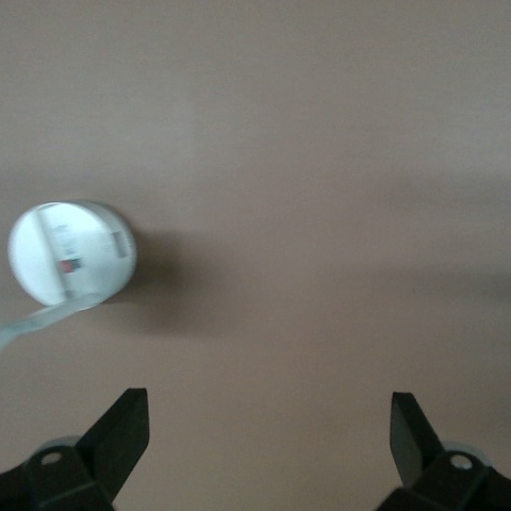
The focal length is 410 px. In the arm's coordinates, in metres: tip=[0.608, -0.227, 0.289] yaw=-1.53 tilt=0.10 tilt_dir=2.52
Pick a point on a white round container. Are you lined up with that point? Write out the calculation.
White round container: at (70, 250)
Where the gripper would land: (303, 271)
Gap right in the picture ~ -0.241 m
Gap up in the picture ~ 0.031 m
Picture right, in the arm's axes = (cos(yaw), sin(yaw)) = (cos(-1.53), sin(-1.53)) = (0.041, -0.999)
Picture up, in the arm's axes = (-sin(yaw), cos(yaw)) = (0.999, 0.041)
Move = gap right * picture right + gap up * picture up = -0.241 * (0.041, -0.999) + 0.031 * (0.999, 0.041) = (0.021, 0.242) m
New position = tip + move = (0.608, -0.227) + (0.021, 0.242) = (0.629, 0.015) m
Length of the move = sqrt(0.021**2 + 0.242**2) = 0.243 m
Lined up (within 0.02 m)? 0.243 >= 0.02, so no
